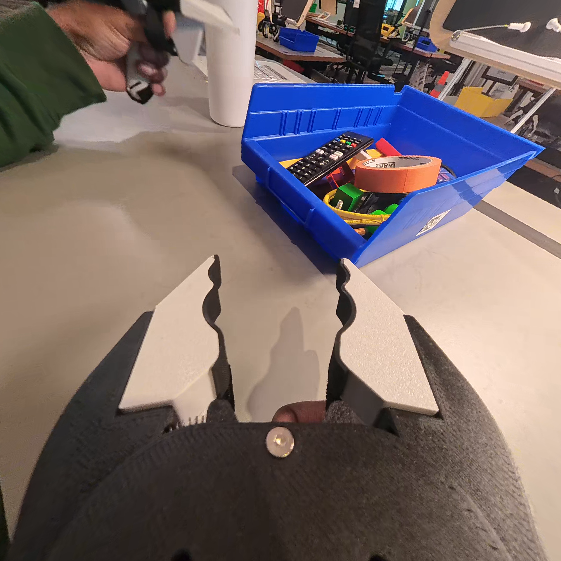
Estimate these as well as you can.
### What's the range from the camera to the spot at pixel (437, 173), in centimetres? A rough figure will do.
27 cm.

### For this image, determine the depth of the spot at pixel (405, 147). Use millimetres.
390 mm.

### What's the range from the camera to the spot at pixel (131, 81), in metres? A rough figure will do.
0.31 m.

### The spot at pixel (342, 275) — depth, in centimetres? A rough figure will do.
12 cm.

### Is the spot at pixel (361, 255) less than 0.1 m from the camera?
Nope.

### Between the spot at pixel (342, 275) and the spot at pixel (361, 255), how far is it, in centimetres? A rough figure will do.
8 cm.

